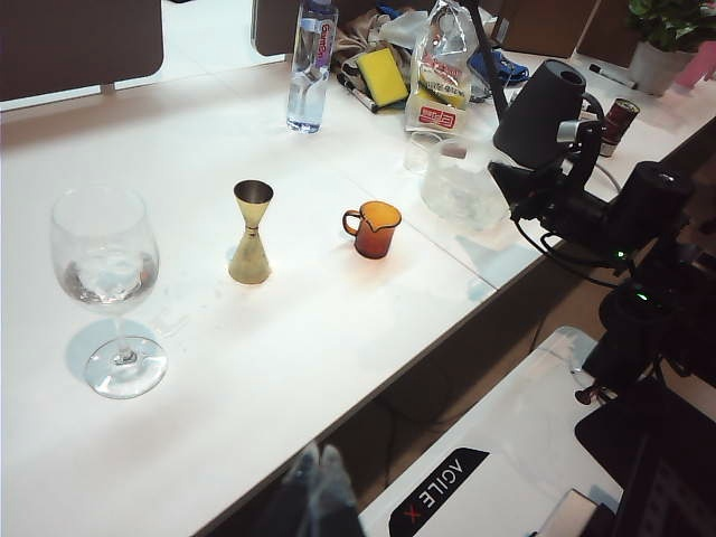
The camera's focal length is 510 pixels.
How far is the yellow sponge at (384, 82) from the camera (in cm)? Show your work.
Actual size ≈ 10.4 cm
Endpoints: (371, 53), (394, 102)
Apparent size = √((394 − 371)² + (102 − 53)²) = 54 px
Distance = focal length × actual size ÷ apparent size = 510 × 10.4 ÷ 54 = 98.2 cm
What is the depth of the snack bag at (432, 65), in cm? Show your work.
Actual size ≈ 10.9 cm
Endpoints: (412, 63), (469, 70)
Apparent size = √((469 − 412)² + (70 − 63)²) = 57 px
Distance = focal length × actual size ÷ apparent size = 510 × 10.9 ÷ 57 = 97.5 cm
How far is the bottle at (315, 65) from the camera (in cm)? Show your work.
Actual size ≈ 6.3 cm
Endpoints: (292, 62), (329, 68)
Apparent size = √((329 − 292)² + (68 − 62)²) = 37 px
Distance = focal length × actual size ÷ apparent size = 510 × 6.3 ÷ 37 = 86.8 cm
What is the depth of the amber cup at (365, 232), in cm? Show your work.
Actual size ≈ 7.5 cm
Endpoints: (358, 251), (379, 201)
Apparent size = √((379 − 358)² + (251 − 201)²) = 54 px
Distance = focal length × actual size ÷ apparent size = 510 × 7.5 ÷ 54 = 70.8 cm
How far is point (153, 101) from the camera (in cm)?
88.3
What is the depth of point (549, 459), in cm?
54.6
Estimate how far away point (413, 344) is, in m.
0.61
